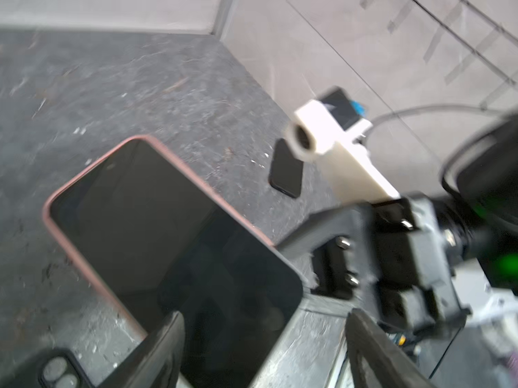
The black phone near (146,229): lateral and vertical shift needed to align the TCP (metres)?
Left 0.069 meters, up 0.012 meters.
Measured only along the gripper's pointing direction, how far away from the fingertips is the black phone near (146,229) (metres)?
0.049 meters.
